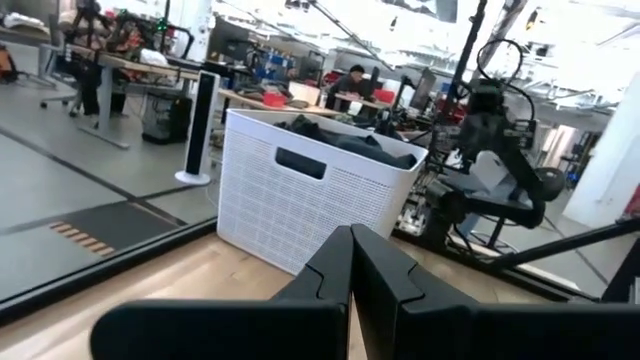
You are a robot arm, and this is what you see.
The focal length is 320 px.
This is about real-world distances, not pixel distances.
Straight-line distance, point (489, 274) to point (75, 164): three hundred twenty-five centimetres.
Of point (171, 111) and point (114, 222), nearest the camera position is point (114, 222).
From the lens, point (136, 249) is about forty-six centimetres away.
Judging by eye, point (489, 274) is seventy-one centimetres from the camera.
In camera coordinates, point (75, 164) has a depth of two hundred seventy-six centimetres.
Seen from the camera, point (346, 174) lies at a depth of forty-four centimetres.
A string stretched from point (136, 249) to point (346, 174) would measure thirty-one centimetres.
